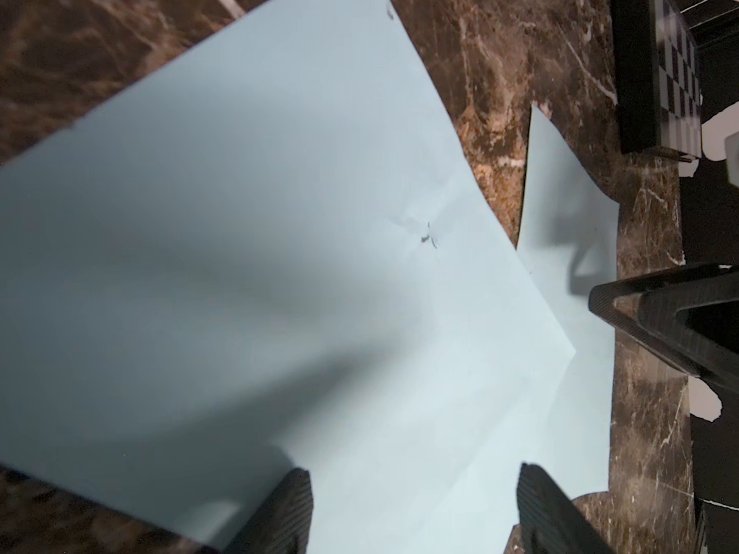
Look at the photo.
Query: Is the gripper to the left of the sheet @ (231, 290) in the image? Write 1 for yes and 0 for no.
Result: 0
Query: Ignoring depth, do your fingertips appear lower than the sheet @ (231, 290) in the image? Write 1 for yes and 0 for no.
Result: 1
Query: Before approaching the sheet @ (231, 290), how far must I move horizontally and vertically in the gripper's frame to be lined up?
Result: left 4.5 centimeters / up 4.8 centimeters
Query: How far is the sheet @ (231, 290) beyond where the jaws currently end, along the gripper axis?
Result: 1.5 centimeters
